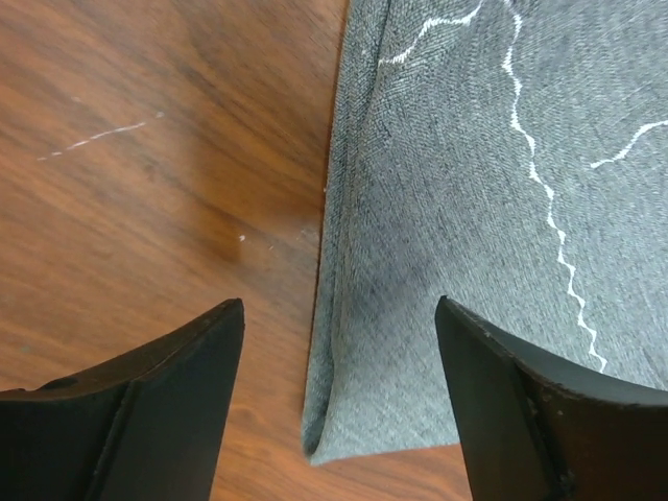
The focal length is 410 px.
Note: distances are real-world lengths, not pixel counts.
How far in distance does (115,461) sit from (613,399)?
8.0cm

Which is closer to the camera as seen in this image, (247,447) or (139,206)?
(139,206)

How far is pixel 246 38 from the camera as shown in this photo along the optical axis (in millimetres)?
127

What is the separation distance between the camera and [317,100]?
14.0 cm

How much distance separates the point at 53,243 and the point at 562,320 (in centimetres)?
22.8

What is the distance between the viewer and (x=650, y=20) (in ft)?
0.443

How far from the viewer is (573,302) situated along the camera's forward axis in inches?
7.85

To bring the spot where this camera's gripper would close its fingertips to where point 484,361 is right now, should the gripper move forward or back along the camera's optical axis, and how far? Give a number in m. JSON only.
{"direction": "back", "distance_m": 0.049}

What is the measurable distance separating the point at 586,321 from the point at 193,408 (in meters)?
0.194

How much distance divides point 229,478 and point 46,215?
174mm

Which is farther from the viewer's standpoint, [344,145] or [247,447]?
[247,447]

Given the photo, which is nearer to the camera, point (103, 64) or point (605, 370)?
point (103, 64)

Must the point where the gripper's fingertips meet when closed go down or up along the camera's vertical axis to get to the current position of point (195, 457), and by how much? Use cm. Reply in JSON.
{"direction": "down", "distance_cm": 3.3}

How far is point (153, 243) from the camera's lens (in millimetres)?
157

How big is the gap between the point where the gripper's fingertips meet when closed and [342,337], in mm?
25

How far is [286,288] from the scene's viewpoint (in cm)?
17.6

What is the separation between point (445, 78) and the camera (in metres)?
0.122

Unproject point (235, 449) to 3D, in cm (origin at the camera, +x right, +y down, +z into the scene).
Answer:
(-5.9, 10.5, 22.3)

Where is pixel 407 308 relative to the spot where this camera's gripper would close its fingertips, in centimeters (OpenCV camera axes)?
(2.8, 0.3, 1.7)

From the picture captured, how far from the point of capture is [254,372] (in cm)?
19.7

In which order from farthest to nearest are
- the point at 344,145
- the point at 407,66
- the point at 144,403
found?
the point at 344,145 > the point at 407,66 > the point at 144,403

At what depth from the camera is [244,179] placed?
14.9 cm

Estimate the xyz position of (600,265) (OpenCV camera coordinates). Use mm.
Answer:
(121, 4, 191)

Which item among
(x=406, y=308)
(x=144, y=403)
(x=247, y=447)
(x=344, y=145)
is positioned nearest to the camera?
(x=144, y=403)

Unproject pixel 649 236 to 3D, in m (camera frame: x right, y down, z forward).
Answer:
(0.142, -0.010, 0.188)

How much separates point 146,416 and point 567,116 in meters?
0.162

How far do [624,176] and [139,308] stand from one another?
0.684ft
